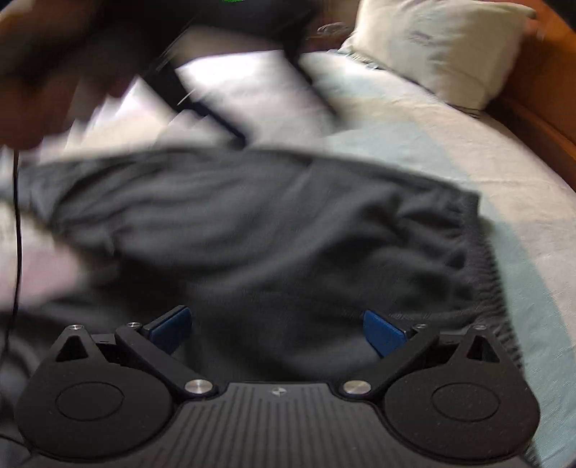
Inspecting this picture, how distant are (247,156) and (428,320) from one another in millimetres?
230

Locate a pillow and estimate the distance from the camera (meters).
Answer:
[439, 46], 0.393 meters

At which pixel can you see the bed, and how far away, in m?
[450, 151], 0.294 m

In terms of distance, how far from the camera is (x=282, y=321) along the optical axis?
14.6cm

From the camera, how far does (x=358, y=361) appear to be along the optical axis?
0.127 m

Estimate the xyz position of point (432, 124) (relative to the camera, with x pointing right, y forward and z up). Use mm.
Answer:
(254, 358, 205)

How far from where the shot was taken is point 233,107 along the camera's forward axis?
1.314ft

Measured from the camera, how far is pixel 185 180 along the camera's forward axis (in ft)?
0.821

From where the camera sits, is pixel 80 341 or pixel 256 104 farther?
pixel 256 104

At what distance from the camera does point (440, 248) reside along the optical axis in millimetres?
170

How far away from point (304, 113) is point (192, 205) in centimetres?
24.5

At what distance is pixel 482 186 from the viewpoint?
0.239m

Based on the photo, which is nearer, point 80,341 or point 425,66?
point 80,341

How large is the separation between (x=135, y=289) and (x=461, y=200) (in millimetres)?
272

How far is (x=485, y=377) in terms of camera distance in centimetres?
4.9

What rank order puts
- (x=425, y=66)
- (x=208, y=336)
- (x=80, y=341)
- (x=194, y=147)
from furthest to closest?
(x=425, y=66), (x=194, y=147), (x=208, y=336), (x=80, y=341)

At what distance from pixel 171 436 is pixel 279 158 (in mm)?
261

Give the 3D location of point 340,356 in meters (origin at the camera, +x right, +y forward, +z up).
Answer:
(0.033, 0.131, -0.057)

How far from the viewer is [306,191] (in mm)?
226
